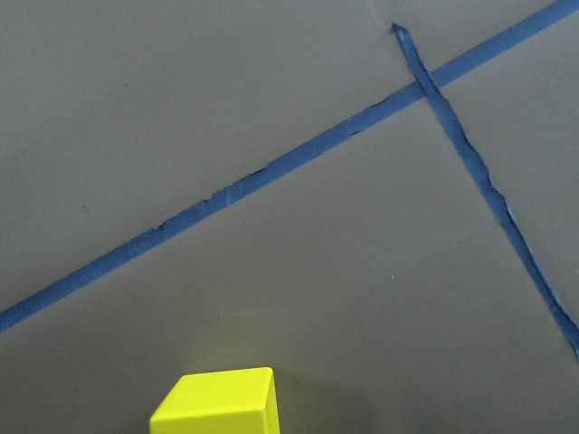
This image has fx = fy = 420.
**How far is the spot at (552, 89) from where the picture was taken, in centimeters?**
22.5

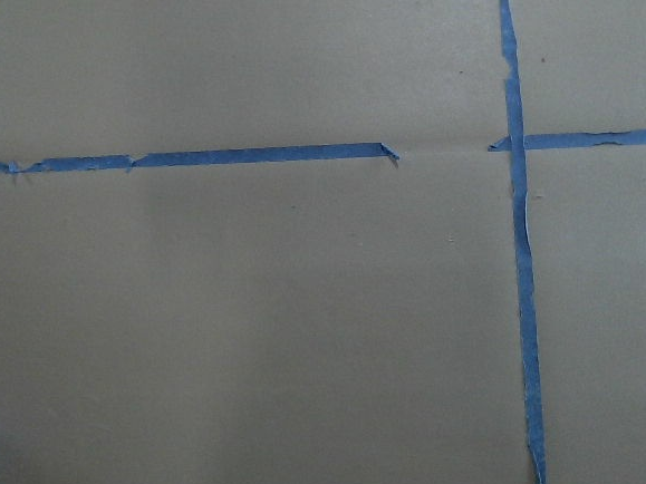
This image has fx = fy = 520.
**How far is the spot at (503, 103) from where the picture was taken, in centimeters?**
34.8

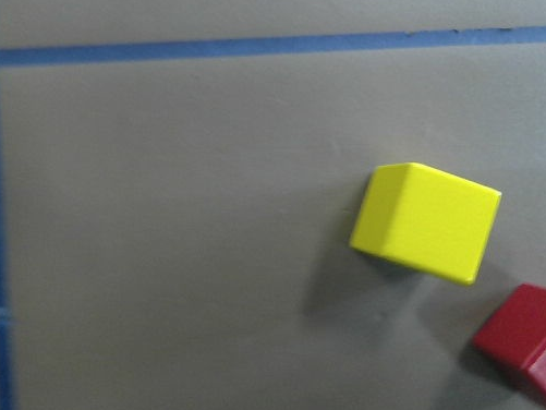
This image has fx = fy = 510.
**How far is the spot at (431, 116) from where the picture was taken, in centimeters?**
30.3

